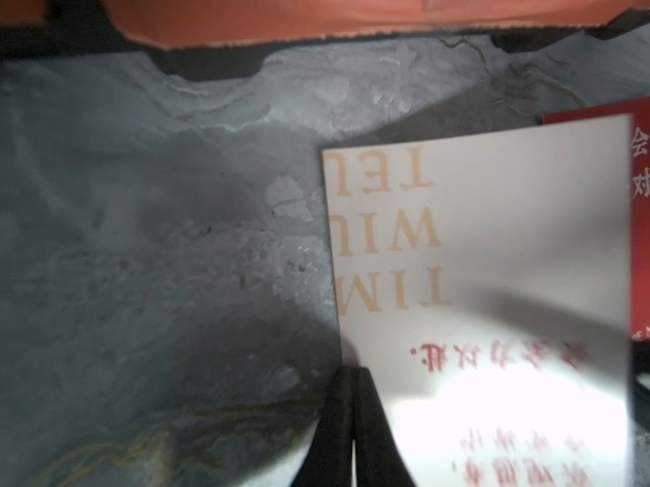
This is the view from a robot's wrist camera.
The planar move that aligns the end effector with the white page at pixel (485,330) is 4 centimetres to the right and 2 centimetres up.
